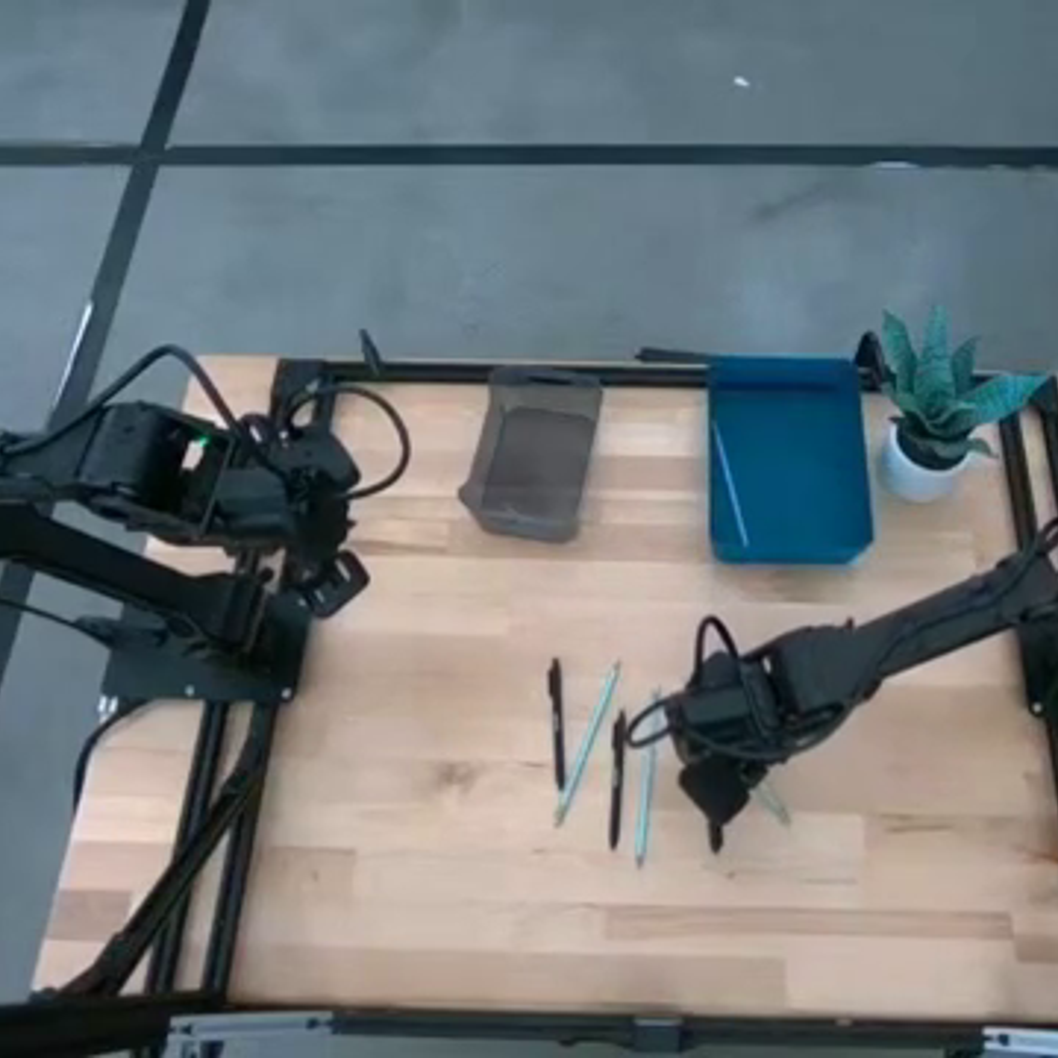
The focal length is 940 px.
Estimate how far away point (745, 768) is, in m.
0.891
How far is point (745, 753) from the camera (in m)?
0.890
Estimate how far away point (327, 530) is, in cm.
66.1
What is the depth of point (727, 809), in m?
0.859
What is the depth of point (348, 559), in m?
0.749
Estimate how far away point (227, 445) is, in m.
0.648
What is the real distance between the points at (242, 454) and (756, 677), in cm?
46.5
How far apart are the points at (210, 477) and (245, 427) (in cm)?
15.3
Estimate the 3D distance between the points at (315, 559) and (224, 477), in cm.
13.5
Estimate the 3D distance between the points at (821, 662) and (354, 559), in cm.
38.1
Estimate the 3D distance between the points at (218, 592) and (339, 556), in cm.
22.6
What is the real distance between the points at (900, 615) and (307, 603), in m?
0.467
